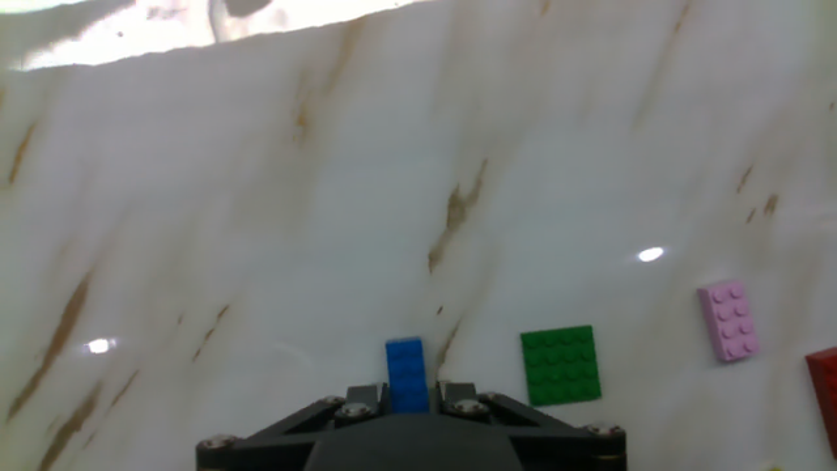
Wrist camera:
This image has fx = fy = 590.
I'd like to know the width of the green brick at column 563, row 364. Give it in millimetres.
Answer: Best guess: 31 mm.
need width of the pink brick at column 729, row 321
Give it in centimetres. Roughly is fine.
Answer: 2 cm
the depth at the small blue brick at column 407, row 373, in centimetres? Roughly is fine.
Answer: It's roughly 25 cm from the lens.
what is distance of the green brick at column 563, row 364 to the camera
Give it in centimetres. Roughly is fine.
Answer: The camera is 26 cm from the green brick at column 563, row 364.
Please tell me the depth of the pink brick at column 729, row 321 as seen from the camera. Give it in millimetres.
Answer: The camera is 260 mm from the pink brick at column 729, row 321.
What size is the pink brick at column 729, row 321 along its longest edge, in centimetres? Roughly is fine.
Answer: I'd guess 3 cm.
